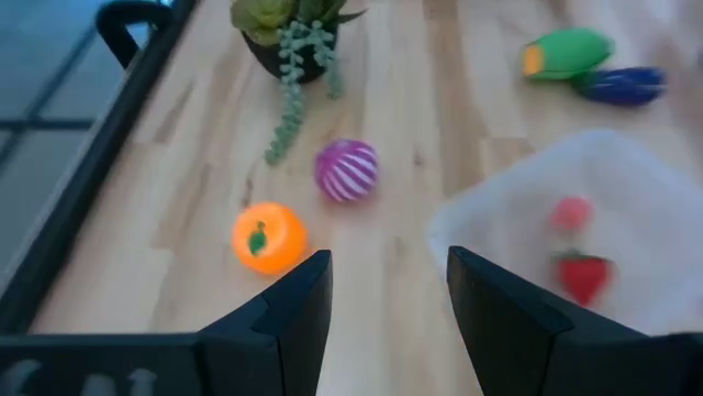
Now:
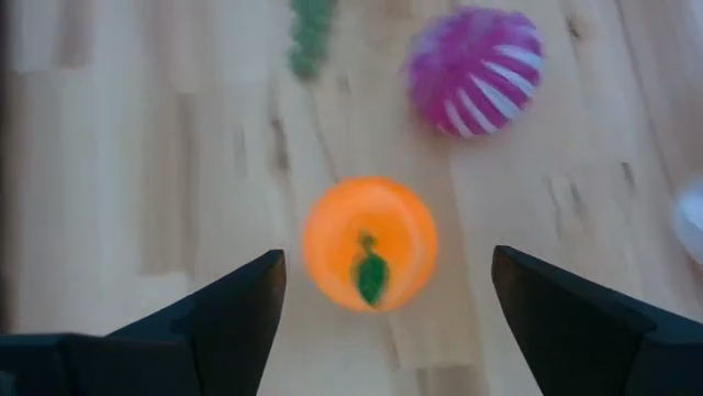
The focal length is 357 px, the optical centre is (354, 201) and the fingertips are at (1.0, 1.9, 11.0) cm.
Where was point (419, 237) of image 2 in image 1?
[286, 229]
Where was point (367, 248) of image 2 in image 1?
[259, 228]
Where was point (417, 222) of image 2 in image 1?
[288, 223]
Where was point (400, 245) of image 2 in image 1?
[275, 230]
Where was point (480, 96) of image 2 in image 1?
[338, 176]
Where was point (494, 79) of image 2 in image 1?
[344, 168]
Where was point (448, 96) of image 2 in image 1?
[324, 175]
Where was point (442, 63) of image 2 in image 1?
[323, 158]
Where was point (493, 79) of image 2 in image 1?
[343, 168]
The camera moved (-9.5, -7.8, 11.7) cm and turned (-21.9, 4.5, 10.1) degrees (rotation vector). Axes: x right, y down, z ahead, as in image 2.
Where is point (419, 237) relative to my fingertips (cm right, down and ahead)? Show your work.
Match in image 1: (286, 229)
Lens distortion: small
With the camera's turn undone = (286, 229) rotated by (21.9, -4.5, -10.1) degrees = (247, 104)
Shift in x = 247 - 419 = -172 px
Pixels from centre = 247 - 354 = -107 px
Depth = (focal length × move right - pixels from centre × move ahead) / shift = (357 × (-9.5) - (-107) × 11.7) / (-172) = (-3391.5 - (-1251.9)) / (-172) = -2139.6 / (-172) = 12.4 cm
Right of the camera = (x - centre x) × depth / focal length = (419 - 354) × 12.4 / 357 = 2.3 cm
Down from the camera = (y - centre y) × depth / focal length = (237 - 201) × 12.4 / 357 = 1.3 cm
Offset = (right, down, depth) - fingertips = (2.3, 1.3, 12.4) - (1.0, 1.9, 11.0) = (1.3, -0.6, 1.4) cm
If I closed now, would that point be between the fingertips? no
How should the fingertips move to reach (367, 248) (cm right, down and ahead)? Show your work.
Match in image 1: (259, 228)
Lens distortion: small
With the camera's turn undone = (259, 228) rotated by (21.9, -4.5, -10.1) degrees = (218, 108)
Shift in x = 218 - 367 = -149 px
Pixels from centre = 218 - 354 = -136 px
Depth = (focal length × move right - pixels from centre × move ahead) / shift = (357 × (-9.5) - (-136) × 11.7) / (-149) = (-3391.5 - (-1591.2)) / (-149) = -1800.3 / (-149) = 12.1 cm
Right of the camera = (x - centre x) × depth / focal length = (367 - 354) × 12.1 / 357 = 0.4 cm
Down from the camera = (y - centre y) × depth / focal length = (248 - 201) × 12.1 / 357 = 1.6 cm
Offset = (right, down, depth) - fingertips = (0.4, 1.6, 12.1) - (1.0, 1.9, 11.0) = (-0.6, -0.3, 1.1) cm
If I closed now, would that point be between the fingertips? maybe
